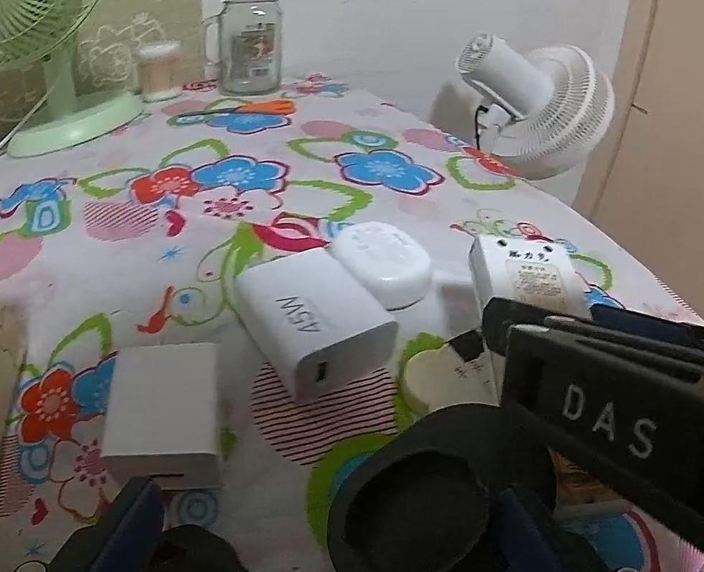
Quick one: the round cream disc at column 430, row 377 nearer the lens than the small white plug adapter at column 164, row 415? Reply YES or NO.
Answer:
NO
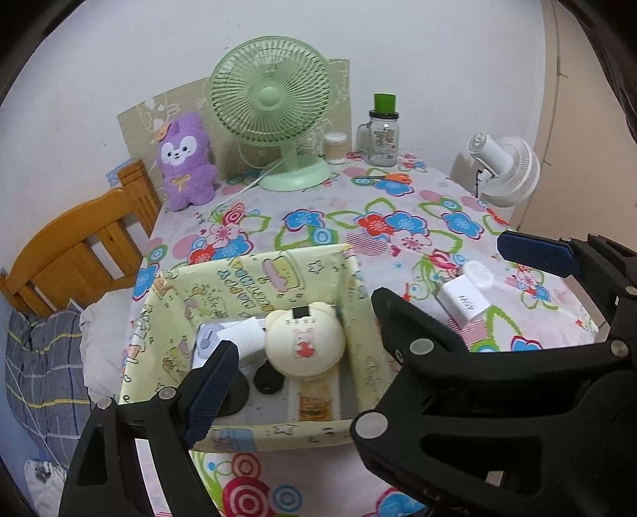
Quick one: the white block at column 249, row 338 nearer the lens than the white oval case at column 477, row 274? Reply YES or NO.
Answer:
YES
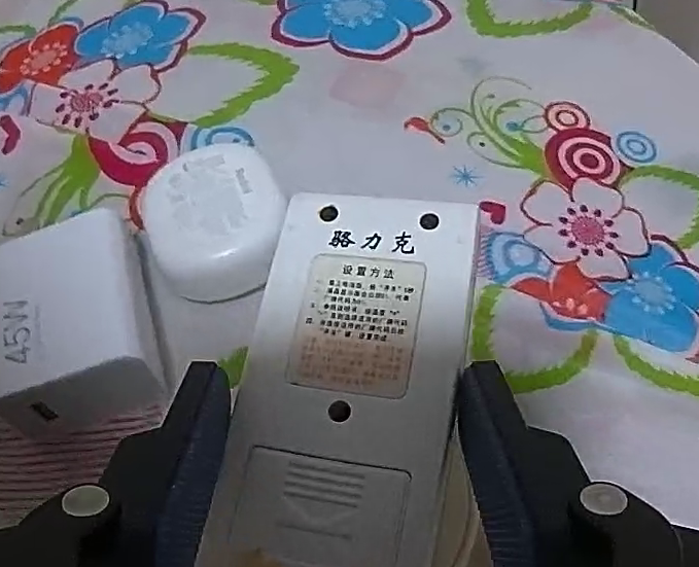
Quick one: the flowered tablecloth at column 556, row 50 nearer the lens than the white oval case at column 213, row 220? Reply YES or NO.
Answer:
NO
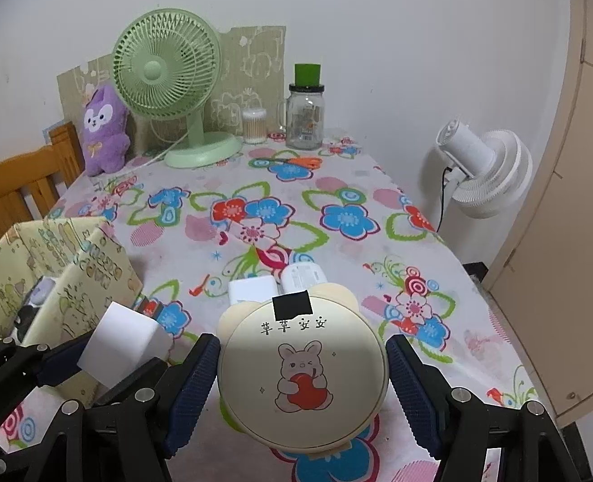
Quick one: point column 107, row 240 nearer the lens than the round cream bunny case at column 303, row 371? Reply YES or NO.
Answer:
NO
